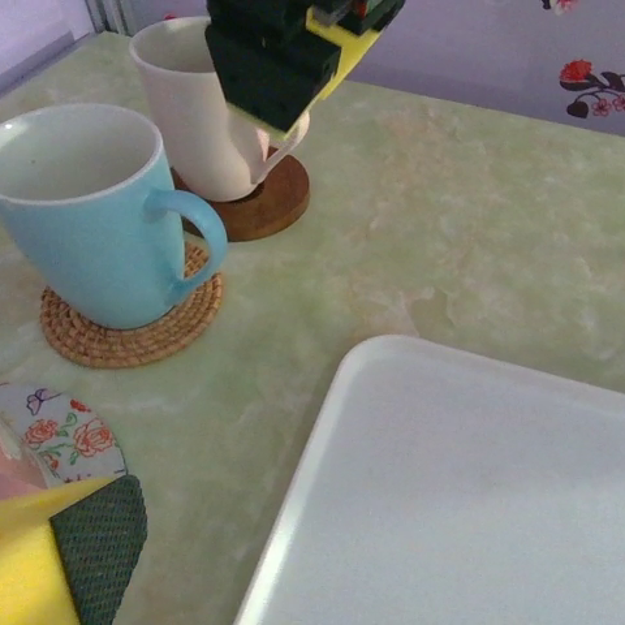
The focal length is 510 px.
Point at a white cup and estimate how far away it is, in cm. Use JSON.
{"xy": [201, 111], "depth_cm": 30.6}
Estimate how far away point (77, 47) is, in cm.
53.9
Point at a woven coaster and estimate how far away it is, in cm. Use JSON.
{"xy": [133, 345], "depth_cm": 29.8}
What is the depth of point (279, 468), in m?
0.263
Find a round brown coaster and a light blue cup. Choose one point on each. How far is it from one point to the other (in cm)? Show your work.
Round brown coaster: at (263, 206), depth ≈ 37.8 cm
Light blue cup: at (90, 215), depth ≈ 22.4 cm
Offset across the image ≈ 5.4 cm
Depth offset = 37.8 - 22.4 = 15.4 cm
Distance = sqrt(offset across the image^2 + depth offset^2) = sqrt(5.4^2 + 15.4^2) = 16.3 cm
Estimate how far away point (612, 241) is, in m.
0.399
